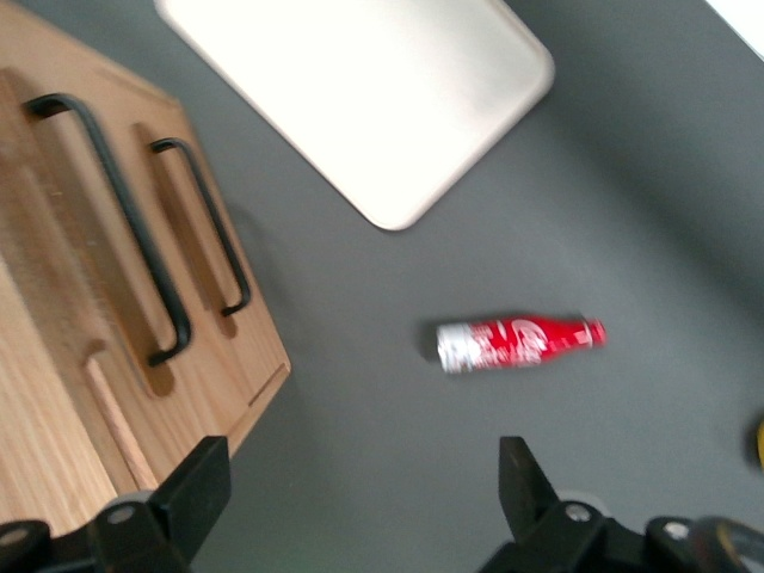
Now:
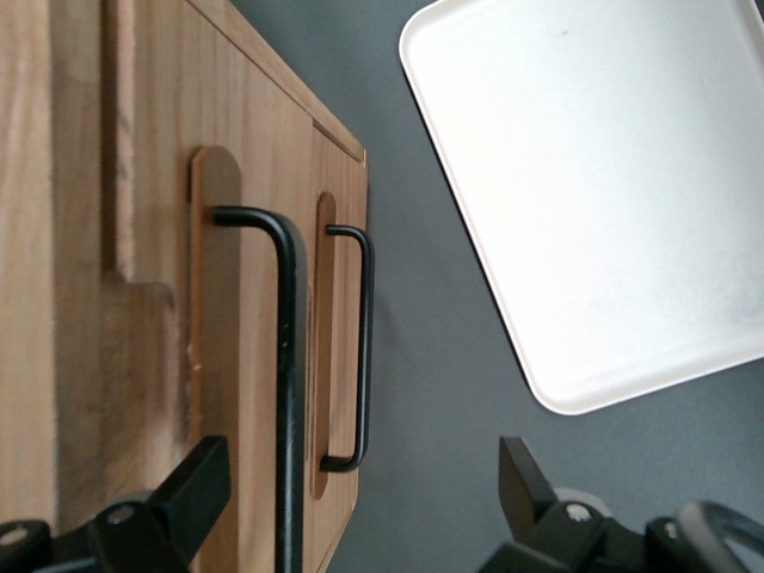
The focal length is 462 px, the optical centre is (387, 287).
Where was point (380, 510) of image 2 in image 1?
[311, 364]
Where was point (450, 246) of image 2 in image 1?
[269, 145]
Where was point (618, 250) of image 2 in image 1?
[384, 94]
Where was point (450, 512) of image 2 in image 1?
[360, 339]
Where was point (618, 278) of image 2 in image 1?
[394, 115]
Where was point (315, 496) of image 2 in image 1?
[228, 335]
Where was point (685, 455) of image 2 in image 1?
[492, 218]
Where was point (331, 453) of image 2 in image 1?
[227, 305]
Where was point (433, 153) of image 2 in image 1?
[225, 81]
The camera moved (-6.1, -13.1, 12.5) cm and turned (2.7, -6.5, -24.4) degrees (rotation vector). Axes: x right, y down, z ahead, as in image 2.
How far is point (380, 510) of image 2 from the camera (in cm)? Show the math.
Same point in image 1: (311, 364)
Lens distortion: small
Corrected for the turn = (311, 364) rotated by (-2.7, 6.5, 24.4) degrees = (333, 357)
Parallax in y = 357 - 510 = -153 px
Pixels from centre = 357 - 287 = 70 px
Depth = (focal length * move down - pixels from centre * move ahead) / parallax = (462 * (-13.1) - 70 * 12.5) / (-153) = (-6052.2 - 875) / (-153) = -6927.2 / (-153) = 45.3 cm
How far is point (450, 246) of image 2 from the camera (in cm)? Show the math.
Same point in image 1: (269, 145)
Lens distortion: small
Corrected for the turn = (269, 145) rotated by (-2.7, 6.5, 24.4) degrees = (385, 146)
Parallax in y = 146 - 246 = -100 px
Pixels from centre = 146 - 287 = -141 px
Depth = (focal length * move down - pixels from centre * move ahead) / parallax = (462 * (-13.1) - (-141) * 12.5) / (-100) = (-6052.2 - (-1762.5)) / (-100) = -4289.7 / (-100) = 42.9 cm
